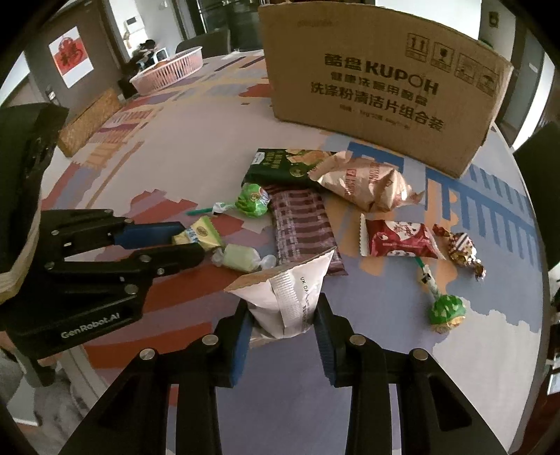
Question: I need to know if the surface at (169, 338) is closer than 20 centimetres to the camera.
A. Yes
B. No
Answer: A

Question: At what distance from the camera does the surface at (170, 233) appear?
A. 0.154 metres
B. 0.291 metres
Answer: A

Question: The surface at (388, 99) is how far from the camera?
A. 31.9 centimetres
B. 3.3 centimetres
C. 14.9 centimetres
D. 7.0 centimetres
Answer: C

